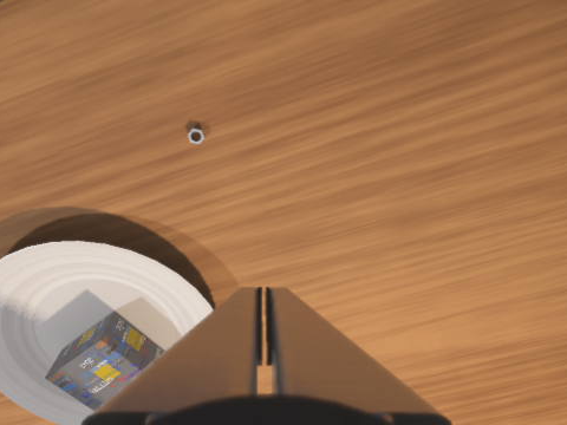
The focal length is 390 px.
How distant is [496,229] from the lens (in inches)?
12.04

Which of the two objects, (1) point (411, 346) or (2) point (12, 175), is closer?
(2) point (12, 175)

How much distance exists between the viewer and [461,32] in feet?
0.793

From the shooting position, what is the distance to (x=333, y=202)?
0.943ft

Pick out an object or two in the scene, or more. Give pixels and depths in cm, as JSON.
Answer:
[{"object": "plate", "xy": [64, 307], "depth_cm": 31.1}, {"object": "nut", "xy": [193, 139], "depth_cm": 25.7}, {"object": "box", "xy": [102, 361], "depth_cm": 29.6}]

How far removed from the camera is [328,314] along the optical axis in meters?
0.334

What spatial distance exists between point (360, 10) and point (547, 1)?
0.109 m

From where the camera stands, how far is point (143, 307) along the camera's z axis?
31.6cm

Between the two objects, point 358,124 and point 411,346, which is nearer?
point 358,124

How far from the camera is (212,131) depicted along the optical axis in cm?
25.9

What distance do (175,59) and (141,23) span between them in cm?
2.7

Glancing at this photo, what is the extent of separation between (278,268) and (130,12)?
203 mm

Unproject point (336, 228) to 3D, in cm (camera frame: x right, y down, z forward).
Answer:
(3.9, 1.2, 29.7)

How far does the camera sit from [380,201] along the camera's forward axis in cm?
28.9

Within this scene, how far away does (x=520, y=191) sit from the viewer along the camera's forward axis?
0.292 metres

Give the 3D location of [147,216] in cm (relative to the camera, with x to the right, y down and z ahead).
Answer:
(-10.1, 0.3, 28.4)

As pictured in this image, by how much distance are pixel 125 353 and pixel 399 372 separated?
245mm
